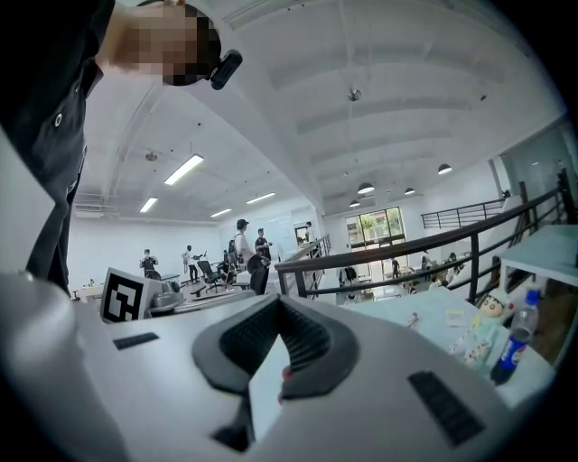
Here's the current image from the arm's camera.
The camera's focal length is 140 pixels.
the spot at [301, 189] depth value (feet) ... 9.4
distance from the spot at [211, 218] to the spot at [307, 197] (feet) ... 16.8
the spot at [184, 183] depth from viewpoint (feet) ... 13.2
additional distance the spot at [233, 186] beyond the spot at [313, 272] (feet) ... 9.9
